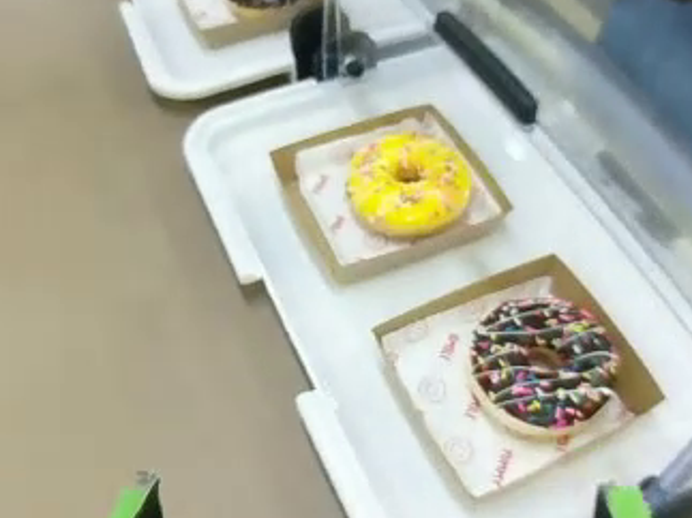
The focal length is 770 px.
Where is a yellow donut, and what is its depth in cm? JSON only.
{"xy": [408, 178], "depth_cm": 57.6}
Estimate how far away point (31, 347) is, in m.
0.524
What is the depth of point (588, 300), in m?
0.490
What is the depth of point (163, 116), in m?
0.660
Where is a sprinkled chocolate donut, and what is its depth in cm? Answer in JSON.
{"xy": [540, 360], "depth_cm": 45.5}
